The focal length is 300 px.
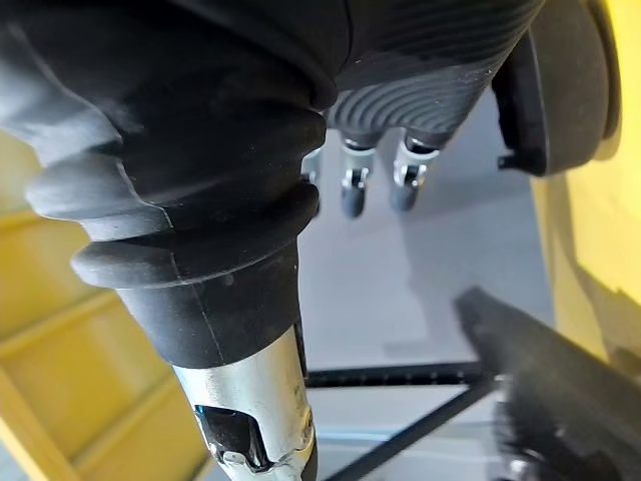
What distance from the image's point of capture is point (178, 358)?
0.08m

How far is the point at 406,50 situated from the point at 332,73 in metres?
0.02

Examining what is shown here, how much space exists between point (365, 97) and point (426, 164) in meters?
0.09

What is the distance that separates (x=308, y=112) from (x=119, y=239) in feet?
0.15

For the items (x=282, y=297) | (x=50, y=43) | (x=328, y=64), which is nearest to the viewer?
(x=50, y=43)

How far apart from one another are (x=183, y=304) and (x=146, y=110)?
1.71 inches

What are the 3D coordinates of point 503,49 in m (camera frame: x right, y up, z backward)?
(0.051, 0.055, -0.081)

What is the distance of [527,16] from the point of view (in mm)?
73

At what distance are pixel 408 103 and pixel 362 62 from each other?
28 millimetres

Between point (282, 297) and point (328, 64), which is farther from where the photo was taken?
point (282, 297)

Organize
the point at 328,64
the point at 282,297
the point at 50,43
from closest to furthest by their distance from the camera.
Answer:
the point at 50,43 < the point at 328,64 < the point at 282,297

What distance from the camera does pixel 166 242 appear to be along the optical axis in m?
0.06

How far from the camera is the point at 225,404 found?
87mm

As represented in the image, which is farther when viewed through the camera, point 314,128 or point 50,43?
point 314,128

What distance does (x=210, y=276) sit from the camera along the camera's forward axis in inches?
2.55

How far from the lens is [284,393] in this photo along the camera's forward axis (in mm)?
89

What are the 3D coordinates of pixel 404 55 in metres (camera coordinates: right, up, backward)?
(0.022, 0.047, -0.072)

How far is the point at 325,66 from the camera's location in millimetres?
57

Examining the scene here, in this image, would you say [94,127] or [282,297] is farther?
[282,297]

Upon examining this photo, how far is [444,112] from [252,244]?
85 millimetres

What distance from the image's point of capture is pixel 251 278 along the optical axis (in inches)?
2.88

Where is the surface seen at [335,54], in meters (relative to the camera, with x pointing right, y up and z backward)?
(0.004, 0.037, -0.057)

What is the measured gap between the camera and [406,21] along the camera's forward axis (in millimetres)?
62
